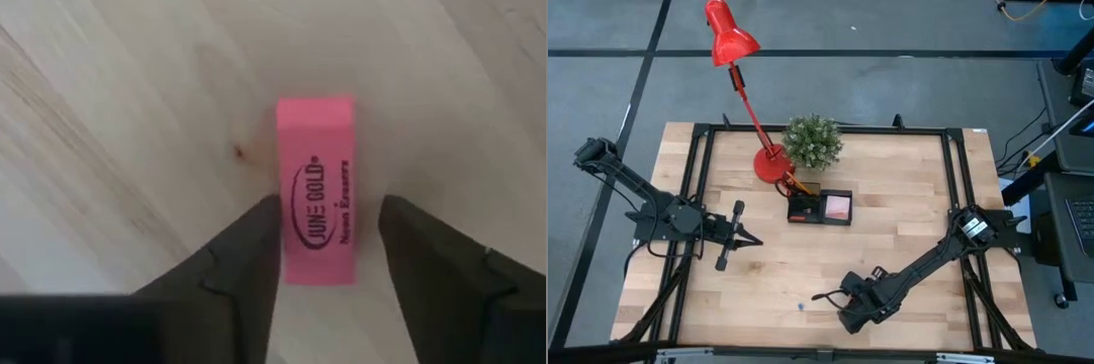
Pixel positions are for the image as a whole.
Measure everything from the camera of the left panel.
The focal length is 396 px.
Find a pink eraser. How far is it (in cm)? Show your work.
Position in the image: (317, 206)
Edge pixels: (315, 97), (319, 285)
Size in pixels = sqrt((319 - 315)^2 + (285 - 97)^2) = 188 px
Physical size ≈ 4.4 cm
Depth = focal length * physical size / size in pixels = 396 * 4.4 / 188 = 9.3 cm
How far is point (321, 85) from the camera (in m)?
0.090
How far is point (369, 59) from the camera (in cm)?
8.9
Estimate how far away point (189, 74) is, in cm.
8.9
